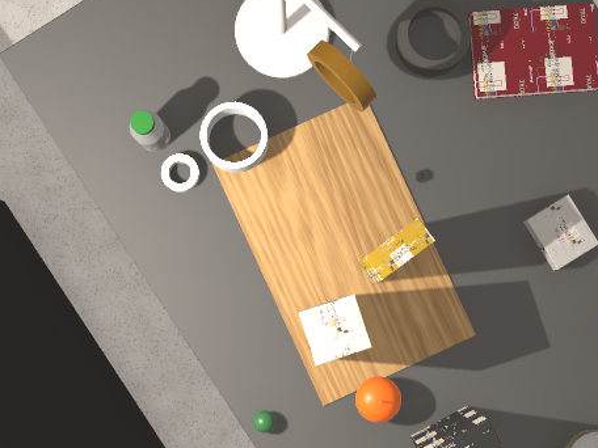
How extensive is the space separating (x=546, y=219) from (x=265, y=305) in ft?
1.37

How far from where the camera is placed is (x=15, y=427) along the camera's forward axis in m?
1.46

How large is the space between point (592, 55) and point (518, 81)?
113 millimetres

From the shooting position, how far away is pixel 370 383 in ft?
4.74

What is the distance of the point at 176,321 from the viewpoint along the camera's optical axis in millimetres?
1502

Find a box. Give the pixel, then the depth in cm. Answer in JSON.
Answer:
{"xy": [455, 442], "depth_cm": 130.9}

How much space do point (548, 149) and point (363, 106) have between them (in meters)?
0.32

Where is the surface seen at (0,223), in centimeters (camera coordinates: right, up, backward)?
(-60.7, 0.1, -217.0)

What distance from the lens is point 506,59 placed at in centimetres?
150.4

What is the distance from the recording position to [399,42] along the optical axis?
148.4 cm

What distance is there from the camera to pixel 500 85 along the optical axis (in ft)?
4.93

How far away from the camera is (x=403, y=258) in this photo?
1333mm

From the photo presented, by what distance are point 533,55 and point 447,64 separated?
0.13m

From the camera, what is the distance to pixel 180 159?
4.921ft

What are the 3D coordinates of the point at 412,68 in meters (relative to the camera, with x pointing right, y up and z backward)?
(0.163, 0.222, -1.512)

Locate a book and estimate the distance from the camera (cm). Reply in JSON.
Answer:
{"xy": [534, 51], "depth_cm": 150.5}
